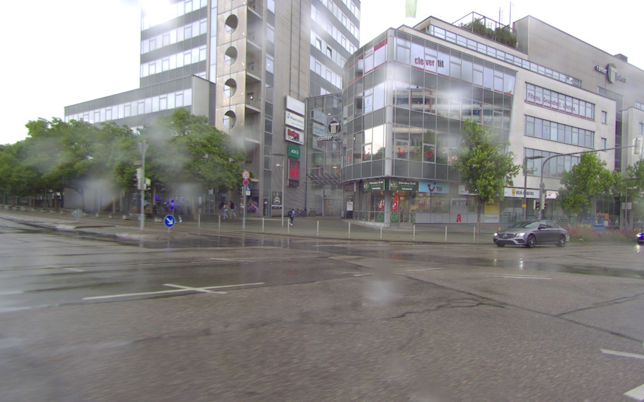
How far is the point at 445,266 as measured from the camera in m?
9.07

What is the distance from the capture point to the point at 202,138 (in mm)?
31886

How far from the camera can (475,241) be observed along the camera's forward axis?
21.3 meters

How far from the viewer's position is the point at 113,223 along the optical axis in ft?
72.3

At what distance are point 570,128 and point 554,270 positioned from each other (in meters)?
43.9

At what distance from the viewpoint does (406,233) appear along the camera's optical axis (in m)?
23.3

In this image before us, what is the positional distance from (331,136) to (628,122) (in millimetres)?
44828

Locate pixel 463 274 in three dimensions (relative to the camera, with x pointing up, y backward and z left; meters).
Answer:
(-1.64, -7.92, -3.27)

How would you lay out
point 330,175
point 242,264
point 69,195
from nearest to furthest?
point 242,264, point 330,175, point 69,195

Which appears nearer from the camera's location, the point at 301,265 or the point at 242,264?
the point at 242,264

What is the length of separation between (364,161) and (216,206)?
70.7 ft

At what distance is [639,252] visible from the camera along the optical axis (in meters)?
13.8

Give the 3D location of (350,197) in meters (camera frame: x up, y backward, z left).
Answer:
(0.47, -44.05, -3.74)

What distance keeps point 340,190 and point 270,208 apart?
11.5 metres

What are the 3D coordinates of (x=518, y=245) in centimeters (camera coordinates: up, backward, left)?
(-214, -1723, -993)

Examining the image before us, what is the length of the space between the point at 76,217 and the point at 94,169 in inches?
840

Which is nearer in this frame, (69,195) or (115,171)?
(115,171)

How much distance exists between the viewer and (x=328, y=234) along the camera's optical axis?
21334 mm

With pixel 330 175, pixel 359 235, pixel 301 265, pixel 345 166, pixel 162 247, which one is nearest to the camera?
pixel 162 247

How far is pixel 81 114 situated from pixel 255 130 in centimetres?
2962

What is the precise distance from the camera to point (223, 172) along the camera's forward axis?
3175 centimetres

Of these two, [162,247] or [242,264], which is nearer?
[162,247]

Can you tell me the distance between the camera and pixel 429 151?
3110cm
